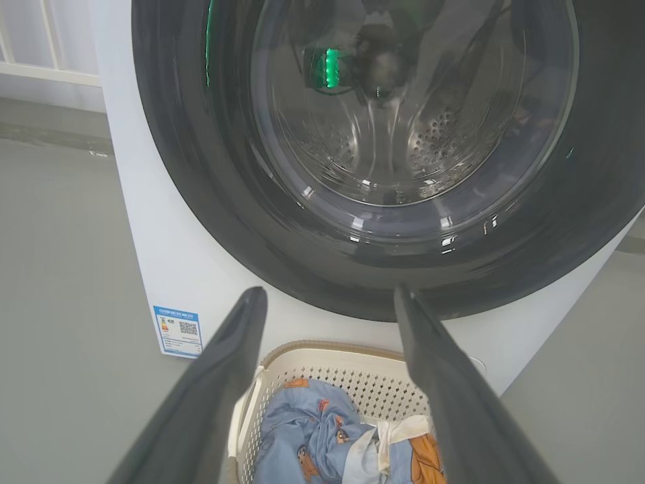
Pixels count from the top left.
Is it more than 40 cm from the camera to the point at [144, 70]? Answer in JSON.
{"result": false}
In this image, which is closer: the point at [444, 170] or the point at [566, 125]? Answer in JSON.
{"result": "point at [566, 125]"}
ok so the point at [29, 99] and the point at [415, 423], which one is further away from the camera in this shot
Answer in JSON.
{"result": "point at [29, 99]"}
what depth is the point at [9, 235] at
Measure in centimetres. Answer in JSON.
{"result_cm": 82.0}
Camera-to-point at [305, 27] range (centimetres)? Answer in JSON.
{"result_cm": 32.0}
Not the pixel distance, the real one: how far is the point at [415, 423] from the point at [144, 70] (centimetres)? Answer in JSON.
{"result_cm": 49.9}
